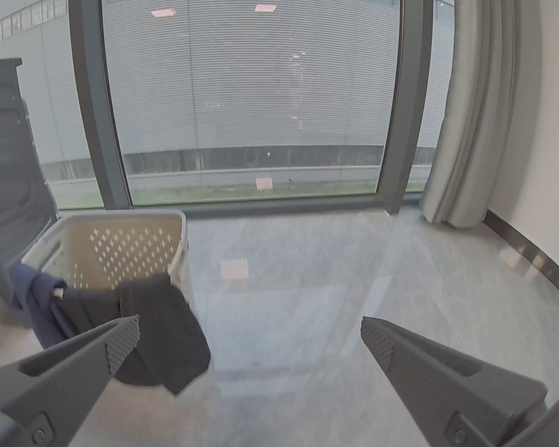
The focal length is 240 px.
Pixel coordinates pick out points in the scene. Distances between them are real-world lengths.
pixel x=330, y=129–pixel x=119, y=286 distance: 1138 mm.
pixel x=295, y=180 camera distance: 1285 mm.
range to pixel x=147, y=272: 654 mm.
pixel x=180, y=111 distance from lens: 966 mm.
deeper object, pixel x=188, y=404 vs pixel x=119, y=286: Pixel x=188, y=404.
